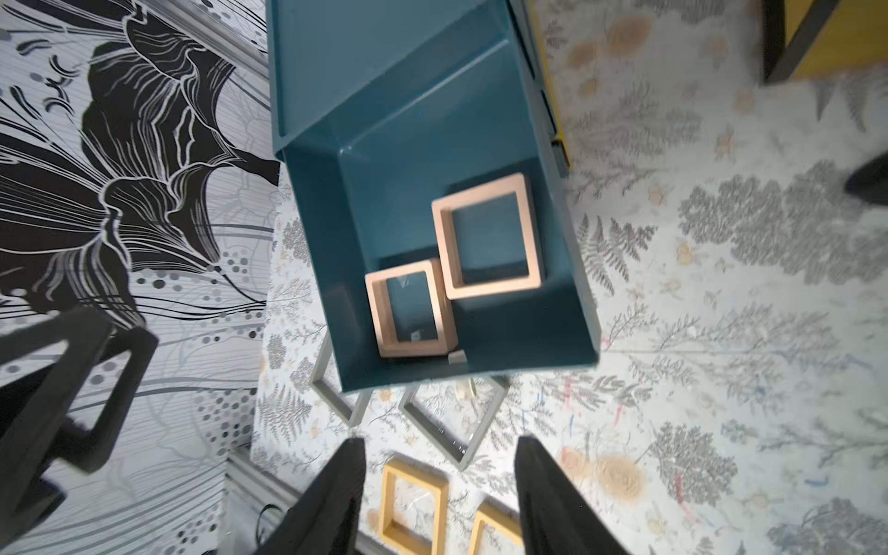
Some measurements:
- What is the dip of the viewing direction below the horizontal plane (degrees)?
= 60
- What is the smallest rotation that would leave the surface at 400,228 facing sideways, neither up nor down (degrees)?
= 81
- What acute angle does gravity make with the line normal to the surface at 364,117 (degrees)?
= 72
